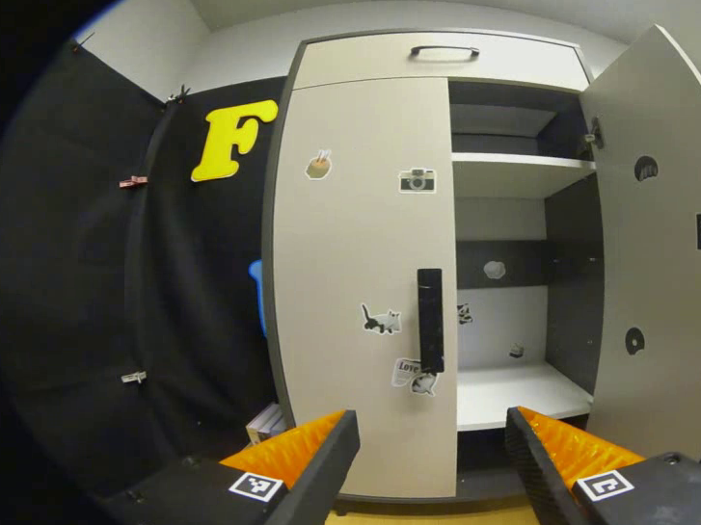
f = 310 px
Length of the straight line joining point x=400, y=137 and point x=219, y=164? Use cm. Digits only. 71.7
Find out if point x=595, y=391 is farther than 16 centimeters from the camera Yes.
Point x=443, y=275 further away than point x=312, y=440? Yes.
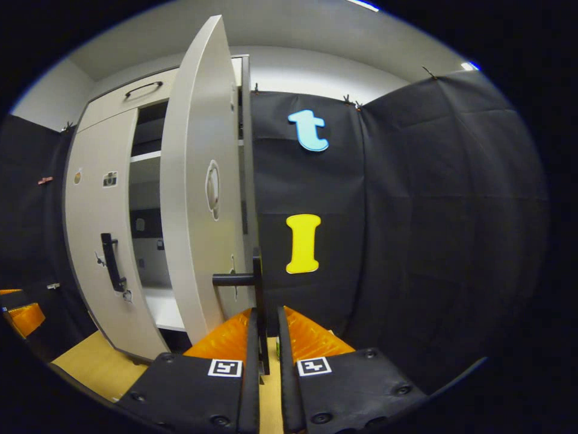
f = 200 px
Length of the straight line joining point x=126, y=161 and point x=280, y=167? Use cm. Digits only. 66.7
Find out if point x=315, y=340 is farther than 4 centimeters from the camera Yes.
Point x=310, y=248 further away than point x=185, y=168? Yes.
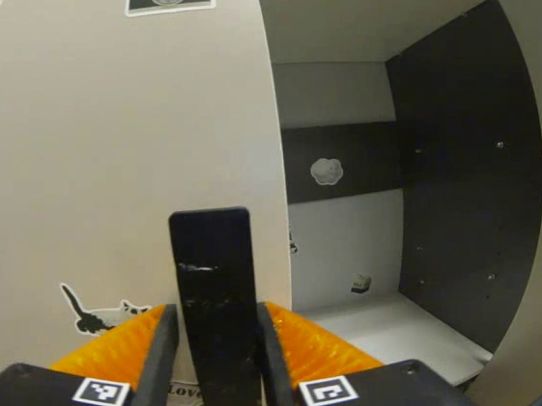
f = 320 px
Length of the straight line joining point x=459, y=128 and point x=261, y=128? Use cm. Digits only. 29.9
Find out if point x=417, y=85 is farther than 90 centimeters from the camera No.
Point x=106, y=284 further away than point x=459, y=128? No.
